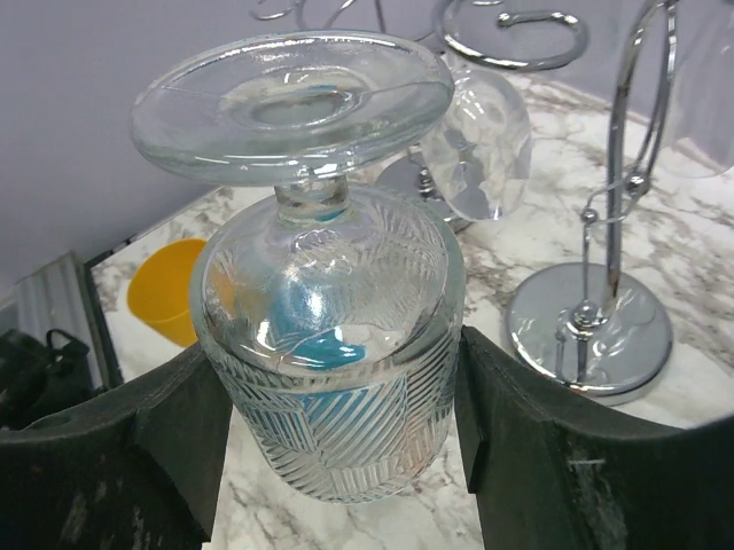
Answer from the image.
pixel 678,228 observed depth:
18.6 inches
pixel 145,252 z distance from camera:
25.9 inches
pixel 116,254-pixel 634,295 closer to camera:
pixel 634,295
